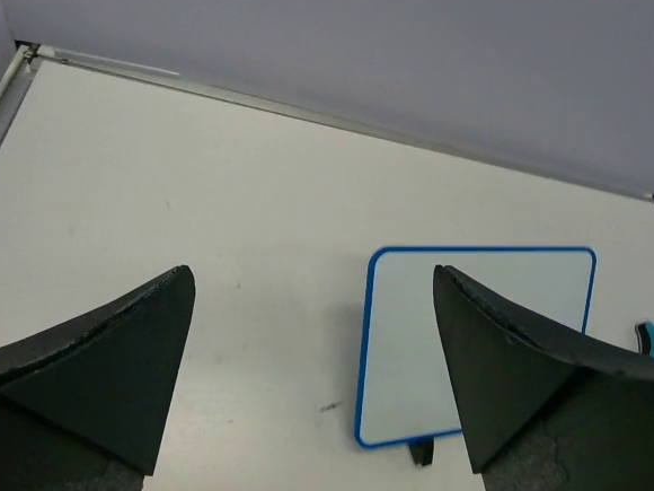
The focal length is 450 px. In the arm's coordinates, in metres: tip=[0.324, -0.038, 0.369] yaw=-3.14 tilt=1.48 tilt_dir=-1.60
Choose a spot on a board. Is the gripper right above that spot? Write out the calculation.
Board: at (312, 275)
Where the gripper would land: (203, 430)
Gap right in the image ≈ 0.103 m
Gap up in the image ≈ 0.185 m
Image right, in the arm's axes = (cos(yaw), sin(yaw)) = (cos(-3.14), sin(-3.14)) = (-1.000, -0.002)
Image up, in the arm's axes = (-sin(yaw), cos(yaw)) = (0.002, -1.000)
Move = gap right * image right + gap up * image up = 0.103 * (-1.000, -0.002) + 0.185 * (0.002, -1.000) = (-0.103, -0.185) m
Goal = tip + move = (0.324, -0.038) + (-0.103, -0.185) = (0.221, -0.223) m
Length of the move = sqrt((-0.103)^2 + (-0.185)^2) = 0.212 m
Lined up (within 0.02 m)? 0.212 >= 0.02, so no
